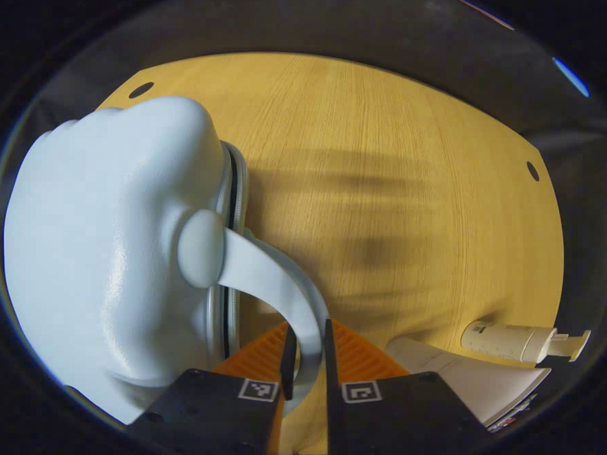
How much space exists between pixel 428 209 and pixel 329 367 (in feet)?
0.665

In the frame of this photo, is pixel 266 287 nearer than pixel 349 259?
Yes

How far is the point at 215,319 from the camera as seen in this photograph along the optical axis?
0.105m

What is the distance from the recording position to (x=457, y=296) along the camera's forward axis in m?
0.186

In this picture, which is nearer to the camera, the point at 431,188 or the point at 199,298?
the point at 199,298

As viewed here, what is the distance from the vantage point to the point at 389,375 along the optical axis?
0.068 metres

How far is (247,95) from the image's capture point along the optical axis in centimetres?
24.1

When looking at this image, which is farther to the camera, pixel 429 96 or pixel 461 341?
pixel 429 96

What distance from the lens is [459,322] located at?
179mm

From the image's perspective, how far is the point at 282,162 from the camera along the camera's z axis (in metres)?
0.213

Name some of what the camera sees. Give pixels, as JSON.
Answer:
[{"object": "white pump bottle", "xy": [517, 342]}, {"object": "pale blue hard-shell suitcase", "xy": [102, 257]}]

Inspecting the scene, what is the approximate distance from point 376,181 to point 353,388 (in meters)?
0.205

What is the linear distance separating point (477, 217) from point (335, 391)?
0.271 metres

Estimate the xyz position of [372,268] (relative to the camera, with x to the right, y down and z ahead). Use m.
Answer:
(0.063, 0.043, 0.189)

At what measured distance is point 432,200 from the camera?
21.1cm

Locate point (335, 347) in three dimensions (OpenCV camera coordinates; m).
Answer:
(0.016, 0.071, 0.097)

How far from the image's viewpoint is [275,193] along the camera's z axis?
20.4 centimetres

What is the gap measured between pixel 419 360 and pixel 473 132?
38.6 cm
